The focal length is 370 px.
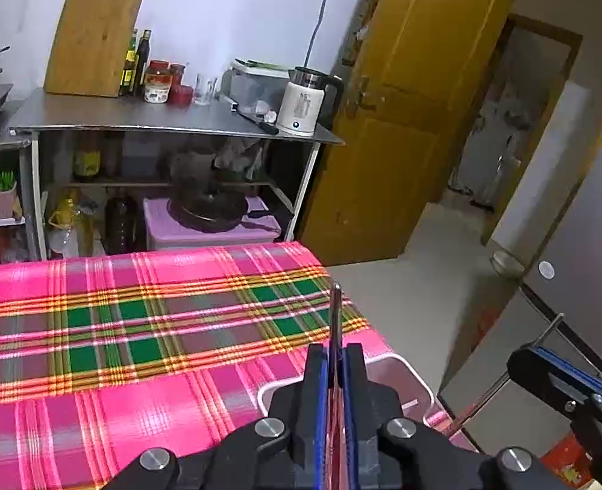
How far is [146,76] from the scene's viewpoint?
1.26 metres

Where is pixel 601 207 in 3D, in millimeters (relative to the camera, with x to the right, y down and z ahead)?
(850, -119, 800)

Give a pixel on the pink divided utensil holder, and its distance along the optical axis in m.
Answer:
[405, 370], 0.322 m

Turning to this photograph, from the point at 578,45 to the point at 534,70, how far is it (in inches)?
29.03

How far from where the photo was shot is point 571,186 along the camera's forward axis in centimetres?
221.2

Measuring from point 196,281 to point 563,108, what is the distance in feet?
9.52

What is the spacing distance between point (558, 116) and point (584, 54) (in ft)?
1.91

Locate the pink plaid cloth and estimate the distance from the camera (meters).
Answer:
[40,379], 0.325 meters

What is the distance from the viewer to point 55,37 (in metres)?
1.01

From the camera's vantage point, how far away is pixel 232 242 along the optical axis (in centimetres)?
139.2

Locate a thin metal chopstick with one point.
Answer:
(335, 312)

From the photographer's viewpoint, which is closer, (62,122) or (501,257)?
(62,122)

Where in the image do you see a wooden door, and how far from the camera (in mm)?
[419,108], 1621 mm

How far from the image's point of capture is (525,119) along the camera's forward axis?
328.6 centimetres

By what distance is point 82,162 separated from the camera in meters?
1.24

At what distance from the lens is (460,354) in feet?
5.38

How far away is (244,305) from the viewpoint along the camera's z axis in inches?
21.20

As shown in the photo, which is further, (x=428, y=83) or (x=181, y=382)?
(x=428, y=83)

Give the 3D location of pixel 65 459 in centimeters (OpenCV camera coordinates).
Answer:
(-24.0, 20.5, 26.5)

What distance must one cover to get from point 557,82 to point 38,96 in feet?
10.64

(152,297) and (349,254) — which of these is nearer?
(152,297)
